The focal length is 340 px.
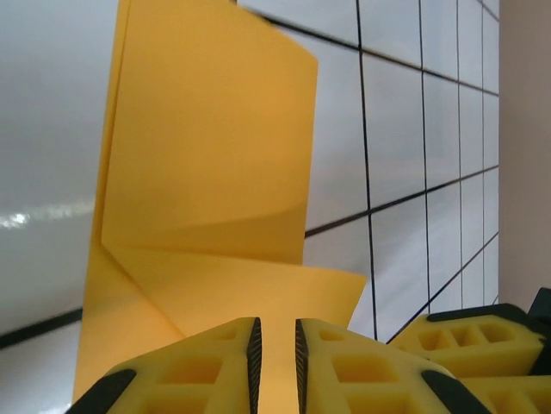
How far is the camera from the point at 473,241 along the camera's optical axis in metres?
0.406

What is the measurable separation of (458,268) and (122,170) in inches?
14.55

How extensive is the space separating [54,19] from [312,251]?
13.9 centimetres

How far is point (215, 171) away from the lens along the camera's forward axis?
13.2cm

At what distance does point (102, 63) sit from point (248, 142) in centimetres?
6.1

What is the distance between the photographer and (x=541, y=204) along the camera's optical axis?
1.730 ft

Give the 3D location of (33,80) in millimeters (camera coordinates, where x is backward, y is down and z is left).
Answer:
(-89, -34, 63)

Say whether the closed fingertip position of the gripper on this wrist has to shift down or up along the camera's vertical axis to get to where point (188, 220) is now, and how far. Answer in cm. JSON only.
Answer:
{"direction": "up", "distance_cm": 3.0}

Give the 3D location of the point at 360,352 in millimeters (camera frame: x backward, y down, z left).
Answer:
(-71, 30, -18)

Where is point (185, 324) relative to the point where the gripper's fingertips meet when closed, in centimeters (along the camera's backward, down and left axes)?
(-3.1, 0.8, 3.4)

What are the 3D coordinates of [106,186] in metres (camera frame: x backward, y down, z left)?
(-0.103, -0.007, 0.051)

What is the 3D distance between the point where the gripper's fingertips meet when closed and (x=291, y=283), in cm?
7.3

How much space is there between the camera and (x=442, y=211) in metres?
0.323

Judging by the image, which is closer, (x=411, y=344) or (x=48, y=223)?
(x=48, y=223)

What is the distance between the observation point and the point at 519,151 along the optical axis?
1.746 feet

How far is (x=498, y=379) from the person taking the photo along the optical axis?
4.37 inches

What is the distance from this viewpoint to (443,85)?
316 millimetres

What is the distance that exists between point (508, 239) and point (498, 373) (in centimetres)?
53.5

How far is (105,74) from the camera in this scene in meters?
0.101

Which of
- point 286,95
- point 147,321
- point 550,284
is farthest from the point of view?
point 550,284

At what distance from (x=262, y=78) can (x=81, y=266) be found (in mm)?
102

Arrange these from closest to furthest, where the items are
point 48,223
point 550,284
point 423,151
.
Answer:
point 48,223 < point 423,151 < point 550,284

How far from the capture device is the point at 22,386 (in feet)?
0.293

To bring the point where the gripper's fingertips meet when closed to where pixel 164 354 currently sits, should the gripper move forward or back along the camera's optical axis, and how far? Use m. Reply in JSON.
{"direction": "back", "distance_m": 0.023}

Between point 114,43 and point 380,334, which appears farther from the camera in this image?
point 380,334

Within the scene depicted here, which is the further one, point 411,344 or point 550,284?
point 550,284

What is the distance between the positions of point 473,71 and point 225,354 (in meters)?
0.443
